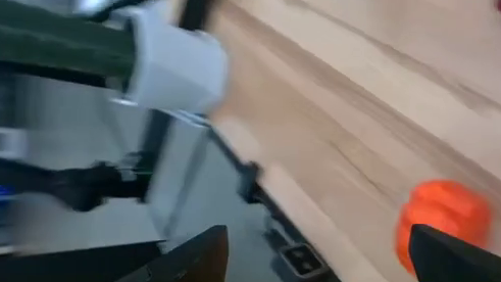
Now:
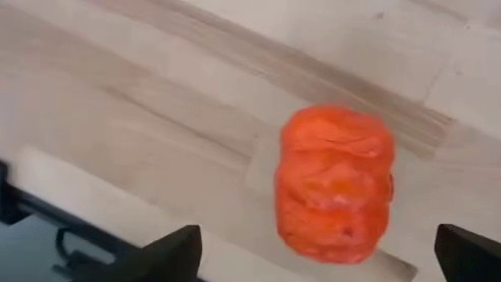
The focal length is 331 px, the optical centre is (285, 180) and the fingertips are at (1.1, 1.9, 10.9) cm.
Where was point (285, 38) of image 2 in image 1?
[440, 135]
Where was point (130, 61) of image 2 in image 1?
[347, 131]
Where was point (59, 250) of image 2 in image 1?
[267, 226]
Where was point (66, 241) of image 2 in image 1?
[272, 223]
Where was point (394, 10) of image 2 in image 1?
out of view
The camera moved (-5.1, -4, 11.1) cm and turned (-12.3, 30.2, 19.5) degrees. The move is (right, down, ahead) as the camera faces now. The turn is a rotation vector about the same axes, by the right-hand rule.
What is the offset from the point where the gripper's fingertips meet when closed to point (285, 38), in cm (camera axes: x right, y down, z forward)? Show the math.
Match in image 1: (440, 135)
Lens distortion: small
With the camera's turn undone = (440, 135) rotated by (12.3, -30.2, -19.5) degrees = (226, 46)
Shift in x = 226 - 285 = -59 px
Pixels from centre = 226 - 285 = -59 px
Depth = (focal length * move right - pixels from centre * move ahead) / shift = (331 * (-5.1) - (-59) * 11.1) / (-59) = (-1688.1 - (-654.9)) / (-59) = -1033.2 / (-59) = 17.5 cm
Right of the camera = (x - centre x) * depth / focal length = (285 - 285) * 17.5 / 331 = 0.0 cm
Down from the camera = (y - centre y) * depth / focal length = (38 - 180) * 17.5 / 331 = -7.5 cm
Offset = (right, down, depth) - fingertips = (0.0, -7.5, 17.5) - (1.1, 1.9, 10.9) = (-1.1, -9.4, 6.6) cm
Would the fingertips close on that exact spot? no
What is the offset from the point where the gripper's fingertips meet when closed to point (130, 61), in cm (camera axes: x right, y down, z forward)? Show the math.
Match in image 1: (347, 131)
Lens distortion: small
With the camera's turn undone = (347, 131) rotated by (12.3, -30.2, -19.5) degrees = (131, 61)
Shift in x = 131 - 130 = 1 px, too small to triangulate
Depth by eye ~ 21.1 cm
Right of the camera ~ -10.0 cm
Down from the camera ~ -7.7 cm
Offset = (right, down, depth) - fingertips = (-10.0, -7.7, 21.1) - (1.1, 1.9, 10.9) = (-11.1, -9.6, 10.2) cm
Would the fingertips close on that exact spot? no
